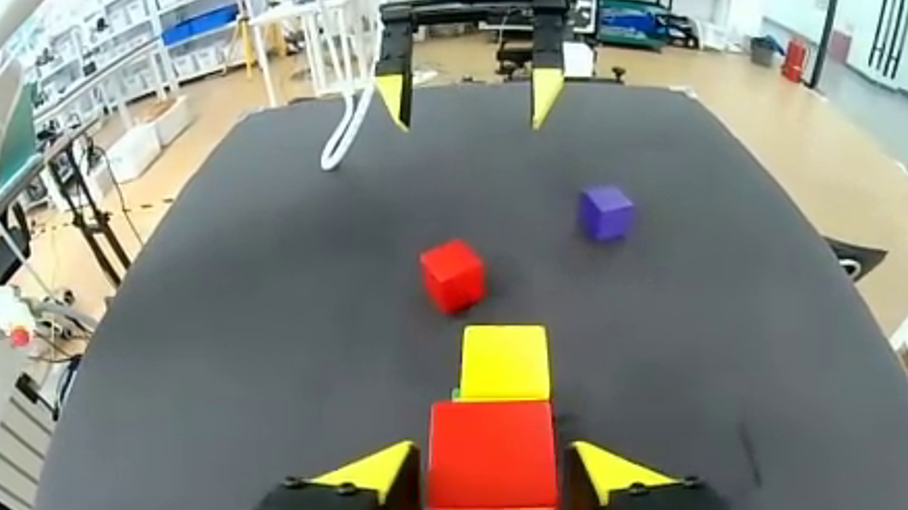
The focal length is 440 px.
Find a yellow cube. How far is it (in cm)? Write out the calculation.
Position in the image: (506, 365)
Edges: (463, 363), (548, 363)
Span in the image = 548 - 463 = 85 px
Actual span ≈ 3.0 cm
Distance from the camera = focal length * actual span / span in the image = 440 * 3.0 / 85 = 15.5 cm
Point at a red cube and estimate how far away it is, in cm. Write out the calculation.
Position in the image: (450, 268)
Edges: (444, 245), (465, 308)
Span in the image = sqrt((465 - 444)^2 + (308 - 245)^2) = 66 px
Actual span ≈ 4.3 cm
Distance from the camera = focal length * actual span / span in the image = 440 * 4.3 / 66 = 28.7 cm
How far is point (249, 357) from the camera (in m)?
0.252
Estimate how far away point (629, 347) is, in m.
0.265
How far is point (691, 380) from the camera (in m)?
0.247
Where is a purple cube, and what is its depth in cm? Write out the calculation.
Position in the image: (604, 206)
Edges: (581, 214), (633, 214)
Span in the image = 633 - 581 = 52 px
Actual span ≈ 4.0 cm
Distance from the camera = focal length * actual span / span in the image = 440 * 4.0 / 52 = 33.8 cm
